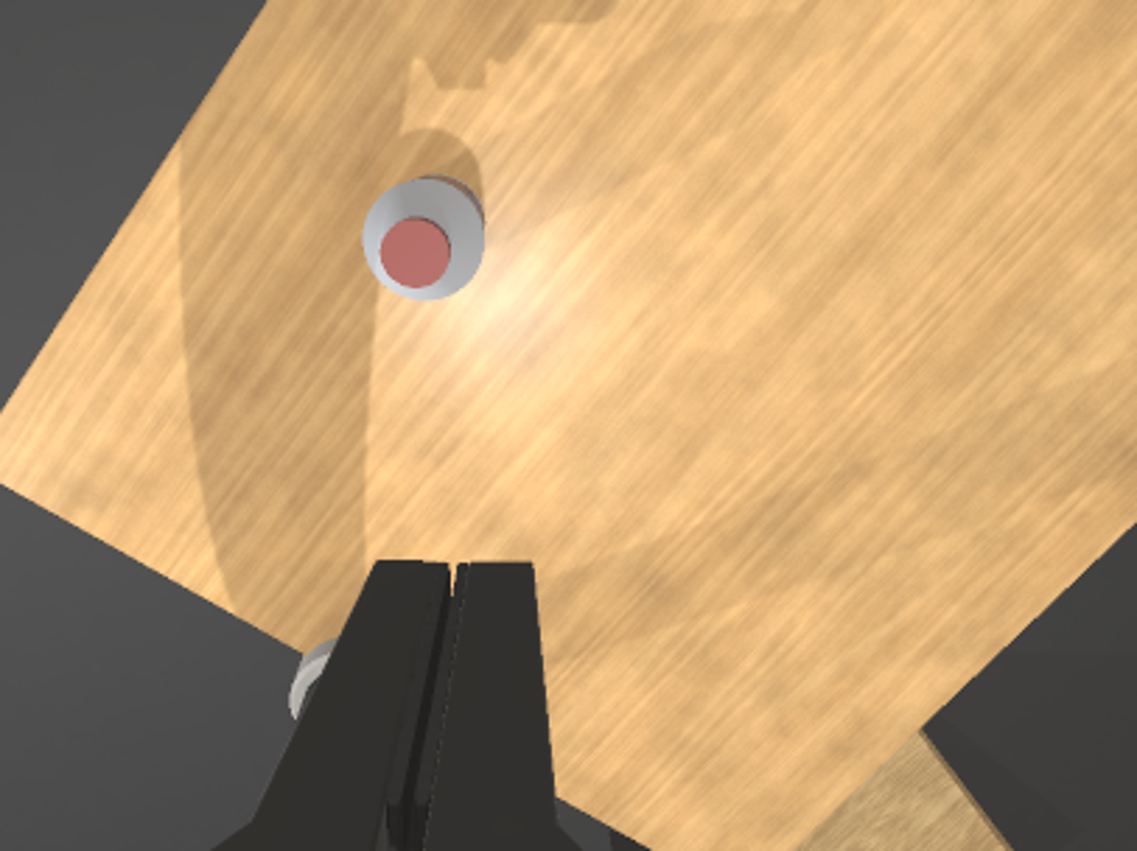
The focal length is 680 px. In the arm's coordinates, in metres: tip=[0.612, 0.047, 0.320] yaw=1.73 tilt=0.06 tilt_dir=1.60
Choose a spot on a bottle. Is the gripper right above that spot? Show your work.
Bottle: pixel (421, 239)
Spot straight below the gripper: (480, 250)
Offset right in the picture ~ -0.023 m
Offset up in the picture ~ 0.024 m
Picture right, in the arm's axes = (cos(yaw), sin(yaw)) = (cos(1.73), sin(1.73)) = (-0.159, 0.987)
Picture up, in the arm's axes = (-sin(yaw), cos(yaw)) = (-0.987, -0.159)
Move = offset right * picture right + offset up * picture up = -0.023 * (-0.159, 0.987) + 0.024 * (-0.987, -0.159) = (-0.020, -0.027) m
Target = tip + move = (0.612, 0.047) + (-0.020, -0.027) = (0.592, 0.020) m
Distance to move = sqrt((-0.020)**2 + (-0.027)**2) = 0.034 m
Lined up (within 0.02 m)? 0.034 >= 0.02, so no
